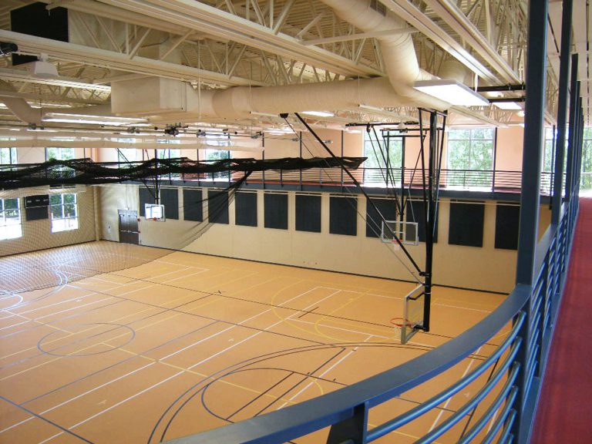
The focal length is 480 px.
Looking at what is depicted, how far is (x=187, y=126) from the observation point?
704 inches

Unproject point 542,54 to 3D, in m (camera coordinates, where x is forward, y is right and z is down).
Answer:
(2.64, 1.37, -0.93)

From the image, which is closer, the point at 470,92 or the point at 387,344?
the point at 470,92

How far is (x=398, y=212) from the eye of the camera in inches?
725

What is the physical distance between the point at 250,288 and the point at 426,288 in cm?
933

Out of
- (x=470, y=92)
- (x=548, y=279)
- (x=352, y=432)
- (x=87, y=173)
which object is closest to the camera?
(x=352, y=432)

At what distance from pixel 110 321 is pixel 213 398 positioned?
6.63m

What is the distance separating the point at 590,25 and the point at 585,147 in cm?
2173

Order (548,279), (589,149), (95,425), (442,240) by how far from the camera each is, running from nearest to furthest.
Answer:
1. (548,279)
2. (95,425)
3. (442,240)
4. (589,149)

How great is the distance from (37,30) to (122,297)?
42.5 feet

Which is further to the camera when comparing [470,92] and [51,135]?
[51,135]

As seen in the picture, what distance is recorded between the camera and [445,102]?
955 cm

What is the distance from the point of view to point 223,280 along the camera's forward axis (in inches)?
803

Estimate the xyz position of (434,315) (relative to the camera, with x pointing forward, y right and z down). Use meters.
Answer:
(15.46, 4.49, 3.04)

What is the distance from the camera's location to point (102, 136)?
602 inches

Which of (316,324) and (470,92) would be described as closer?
(470,92)

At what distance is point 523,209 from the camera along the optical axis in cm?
282

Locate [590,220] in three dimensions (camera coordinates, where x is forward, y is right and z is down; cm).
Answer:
(1116, 691, -5)

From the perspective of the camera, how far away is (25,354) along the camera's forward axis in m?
12.6

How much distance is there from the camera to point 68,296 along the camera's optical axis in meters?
18.1

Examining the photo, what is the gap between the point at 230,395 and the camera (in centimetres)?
1020

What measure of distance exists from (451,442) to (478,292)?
10.6m

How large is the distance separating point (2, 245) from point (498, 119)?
24.7 meters
